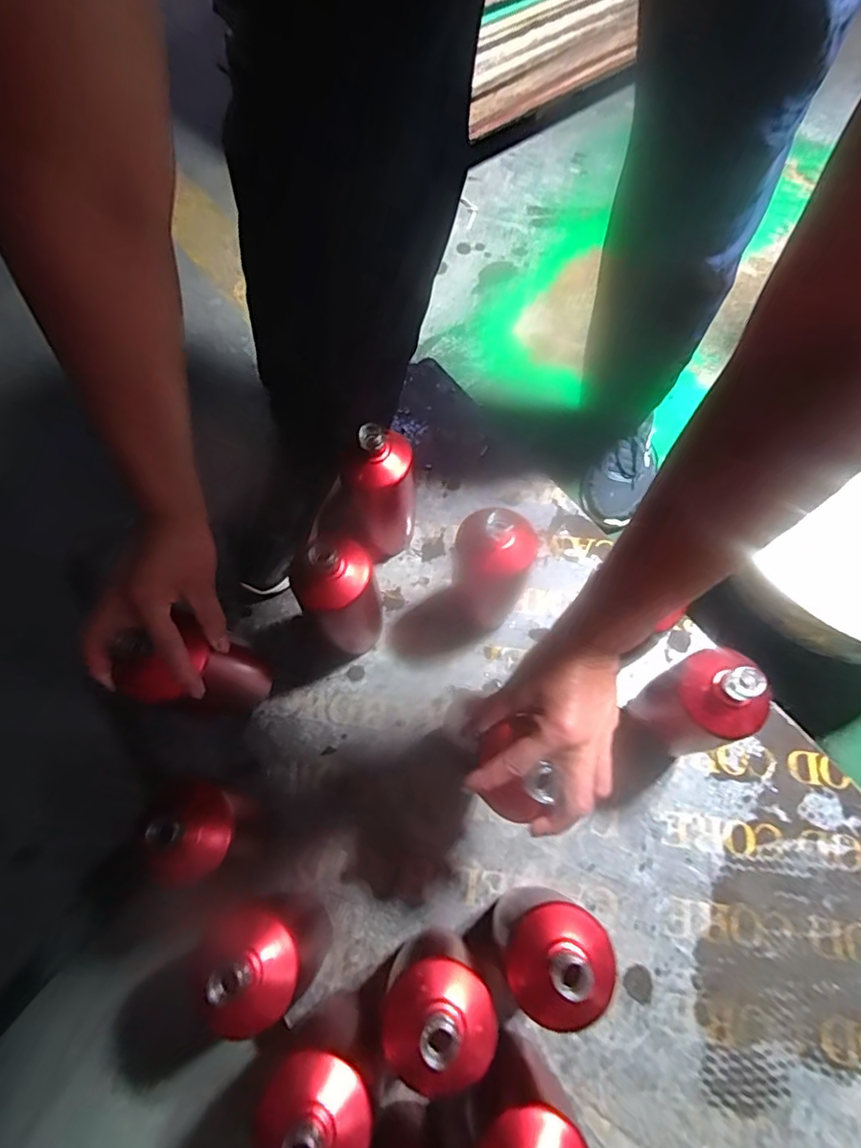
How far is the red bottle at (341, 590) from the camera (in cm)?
59.8
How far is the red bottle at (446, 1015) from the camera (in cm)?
44.6
